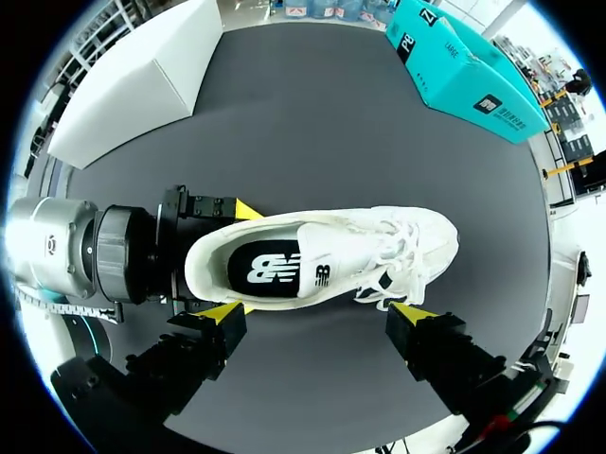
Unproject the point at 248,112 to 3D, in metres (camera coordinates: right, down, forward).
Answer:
(-0.100, -0.176, 0.238)

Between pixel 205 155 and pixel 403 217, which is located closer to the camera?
pixel 403 217

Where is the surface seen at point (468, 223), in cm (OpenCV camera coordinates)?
(25.4, -1.5, 26.5)

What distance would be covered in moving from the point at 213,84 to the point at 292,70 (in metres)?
0.138

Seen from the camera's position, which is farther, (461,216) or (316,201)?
(461,216)

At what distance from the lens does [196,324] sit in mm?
63

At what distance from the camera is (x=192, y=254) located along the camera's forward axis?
11.5cm

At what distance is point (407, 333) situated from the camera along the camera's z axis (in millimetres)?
76

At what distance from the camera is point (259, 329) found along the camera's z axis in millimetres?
219

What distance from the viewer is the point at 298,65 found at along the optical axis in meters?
0.254

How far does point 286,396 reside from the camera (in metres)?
0.213

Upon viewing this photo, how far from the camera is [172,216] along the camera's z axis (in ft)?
0.467

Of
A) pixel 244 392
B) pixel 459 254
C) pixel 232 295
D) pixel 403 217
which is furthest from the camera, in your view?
pixel 459 254

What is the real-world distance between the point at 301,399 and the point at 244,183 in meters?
0.313

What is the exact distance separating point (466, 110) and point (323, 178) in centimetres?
33.7

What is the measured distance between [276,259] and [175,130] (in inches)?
10.43

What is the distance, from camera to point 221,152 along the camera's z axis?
23.0cm

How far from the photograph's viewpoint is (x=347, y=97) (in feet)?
0.842

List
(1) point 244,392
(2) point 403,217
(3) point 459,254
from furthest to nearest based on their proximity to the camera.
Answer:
(3) point 459,254
(1) point 244,392
(2) point 403,217

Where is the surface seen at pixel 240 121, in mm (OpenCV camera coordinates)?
(-108, -158, 236)

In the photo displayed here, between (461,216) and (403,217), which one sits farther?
(461,216)

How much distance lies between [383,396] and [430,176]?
1.184 ft

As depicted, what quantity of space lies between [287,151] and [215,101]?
6.33 inches
